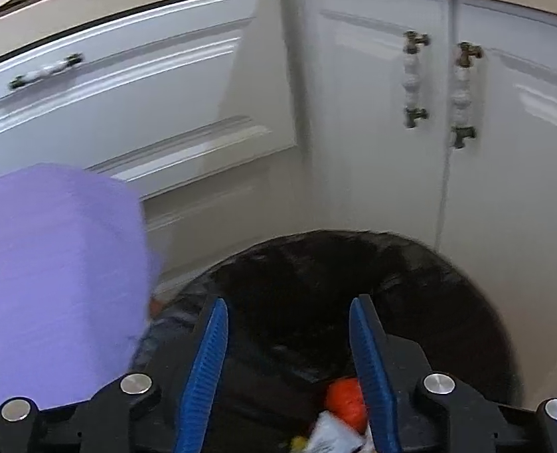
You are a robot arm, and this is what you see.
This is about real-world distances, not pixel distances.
Compute the norm of the vector from pixel (10, 157) to pixel (278, 333).
Answer:
19.7 inches
how far is it pixel (196, 244) to pixel (88, 9)
Answer:
20.6 inches
How far does the camera sit from pixel (10, 157)?
Answer:
21.4 inches
